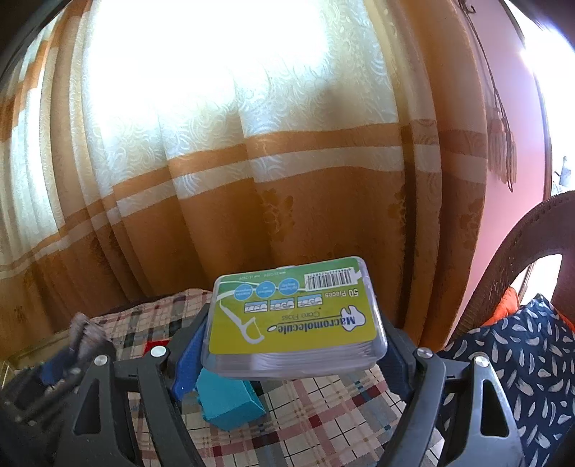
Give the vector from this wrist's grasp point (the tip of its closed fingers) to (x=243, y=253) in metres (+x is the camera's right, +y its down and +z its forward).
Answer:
(-0.086, -0.027, 0.267)

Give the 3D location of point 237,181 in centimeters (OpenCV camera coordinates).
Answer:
(-9.2, -11.5, 36.8)

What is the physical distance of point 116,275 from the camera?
443mm

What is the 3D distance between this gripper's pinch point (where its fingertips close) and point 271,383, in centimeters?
8.5

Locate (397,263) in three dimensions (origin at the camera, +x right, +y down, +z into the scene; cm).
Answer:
(16.9, 2.5, 31.8)

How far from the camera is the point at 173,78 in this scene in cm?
24.0

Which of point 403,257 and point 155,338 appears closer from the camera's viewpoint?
point 155,338

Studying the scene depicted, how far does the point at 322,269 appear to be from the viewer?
10.1 centimetres

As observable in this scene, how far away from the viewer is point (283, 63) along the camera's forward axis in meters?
0.244

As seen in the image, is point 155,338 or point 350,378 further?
point 155,338

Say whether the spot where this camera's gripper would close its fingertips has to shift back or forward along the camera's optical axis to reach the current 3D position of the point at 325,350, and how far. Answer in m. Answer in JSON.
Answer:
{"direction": "back", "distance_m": 0.053}

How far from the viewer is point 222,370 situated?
0.079m

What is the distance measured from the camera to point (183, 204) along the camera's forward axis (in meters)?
0.313

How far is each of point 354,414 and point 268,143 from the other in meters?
0.305

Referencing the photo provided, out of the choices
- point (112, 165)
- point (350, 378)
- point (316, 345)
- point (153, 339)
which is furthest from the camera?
point (112, 165)

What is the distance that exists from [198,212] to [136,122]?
9.55 inches

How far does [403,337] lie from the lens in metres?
0.079

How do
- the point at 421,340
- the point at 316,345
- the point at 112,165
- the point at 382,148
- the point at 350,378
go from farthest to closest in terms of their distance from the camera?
the point at 421,340 → the point at 112,165 → the point at 382,148 → the point at 350,378 → the point at 316,345

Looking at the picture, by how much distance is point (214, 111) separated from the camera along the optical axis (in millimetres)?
310

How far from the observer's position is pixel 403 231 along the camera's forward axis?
0.965 ft

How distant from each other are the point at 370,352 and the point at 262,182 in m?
0.264

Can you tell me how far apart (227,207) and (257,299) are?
0.964 feet

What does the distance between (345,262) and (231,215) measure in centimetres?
30.1

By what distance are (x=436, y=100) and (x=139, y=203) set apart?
0.508 m

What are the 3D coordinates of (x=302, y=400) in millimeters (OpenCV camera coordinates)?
(10, 117, 140)

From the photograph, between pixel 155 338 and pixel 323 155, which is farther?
pixel 323 155

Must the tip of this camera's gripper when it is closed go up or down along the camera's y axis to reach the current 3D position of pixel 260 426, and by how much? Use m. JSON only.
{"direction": "down", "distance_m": 0.100}
